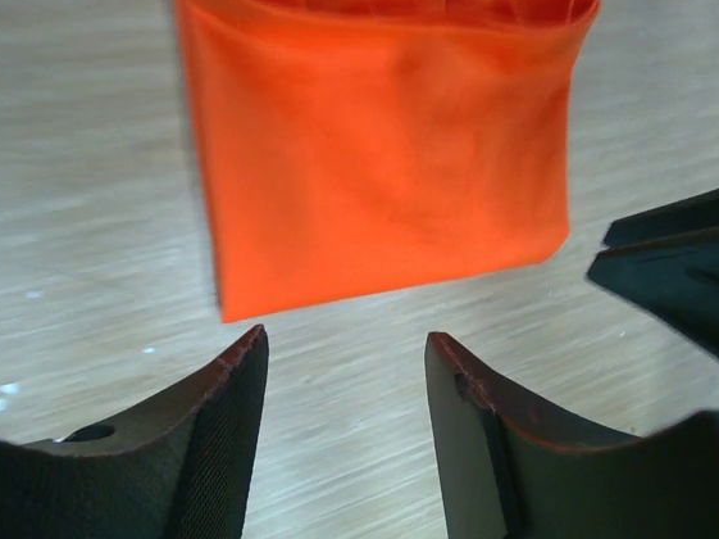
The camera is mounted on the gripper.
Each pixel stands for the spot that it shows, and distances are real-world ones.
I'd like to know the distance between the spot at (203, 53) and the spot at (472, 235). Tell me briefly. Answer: Approximately 16.7 centimetres.
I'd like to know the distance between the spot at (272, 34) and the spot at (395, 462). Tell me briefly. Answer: Approximately 29.0 centimetres.
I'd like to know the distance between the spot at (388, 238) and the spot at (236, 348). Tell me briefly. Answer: Approximately 16.4 centimetres.
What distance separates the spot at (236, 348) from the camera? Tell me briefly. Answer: 12.4 centimetres from the camera.
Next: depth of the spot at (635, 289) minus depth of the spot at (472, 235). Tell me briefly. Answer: Estimated -8.8 centimetres.
